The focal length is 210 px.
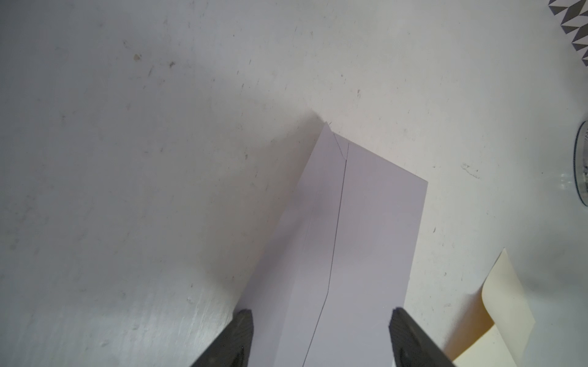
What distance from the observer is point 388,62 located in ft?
0.575

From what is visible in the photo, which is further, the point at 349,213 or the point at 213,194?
the point at 349,213

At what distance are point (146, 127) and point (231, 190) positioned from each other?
5.4 centimetres

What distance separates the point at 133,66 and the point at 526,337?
46.8 cm

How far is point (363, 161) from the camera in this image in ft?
0.529

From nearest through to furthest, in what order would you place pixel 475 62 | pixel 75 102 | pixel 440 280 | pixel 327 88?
pixel 75 102 < pixel 327 88 < pixel 440 280 < pixel 475 62

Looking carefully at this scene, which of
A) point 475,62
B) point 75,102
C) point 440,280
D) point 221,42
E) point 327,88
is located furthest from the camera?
point 475,62

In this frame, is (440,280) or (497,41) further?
(497,41)

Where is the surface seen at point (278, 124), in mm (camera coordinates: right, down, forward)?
(-14, -39, 138)

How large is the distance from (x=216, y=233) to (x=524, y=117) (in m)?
0.389

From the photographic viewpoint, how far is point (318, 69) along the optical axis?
0.149 m

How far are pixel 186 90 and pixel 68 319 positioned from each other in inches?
4.81

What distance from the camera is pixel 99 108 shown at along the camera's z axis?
0.102 m

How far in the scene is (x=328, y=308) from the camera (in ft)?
0.487

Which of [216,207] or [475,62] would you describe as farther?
[475,62]

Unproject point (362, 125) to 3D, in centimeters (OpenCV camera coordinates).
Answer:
(4.9, -4.6, 16.3)

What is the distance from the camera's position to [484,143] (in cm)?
23.0

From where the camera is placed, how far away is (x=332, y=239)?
15.0 cm

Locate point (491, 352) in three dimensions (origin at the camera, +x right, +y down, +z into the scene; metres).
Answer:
(0.211, 0.171, 0.226)

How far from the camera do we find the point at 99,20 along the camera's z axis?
10.2 centimetres

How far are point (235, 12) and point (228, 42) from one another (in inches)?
0.79

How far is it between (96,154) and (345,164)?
0.147 metres

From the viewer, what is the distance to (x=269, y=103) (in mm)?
137
